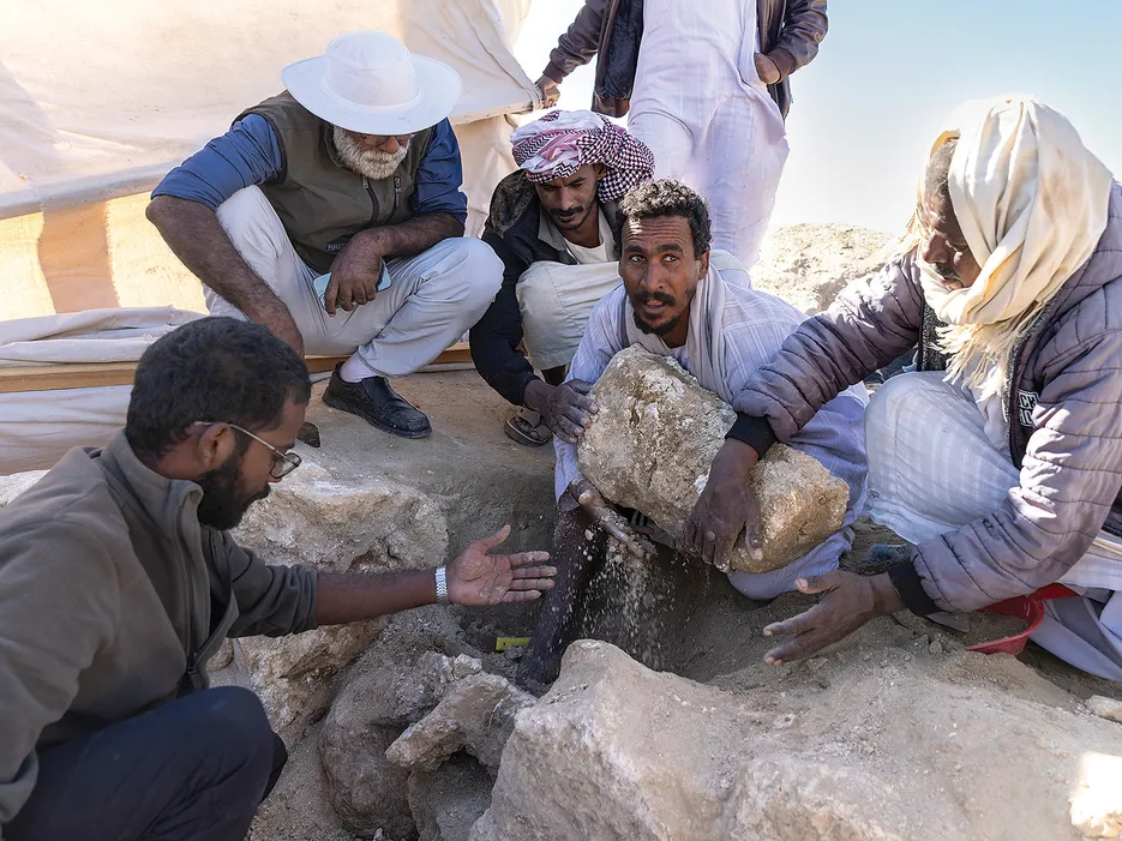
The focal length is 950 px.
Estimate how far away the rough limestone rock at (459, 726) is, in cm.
216.4
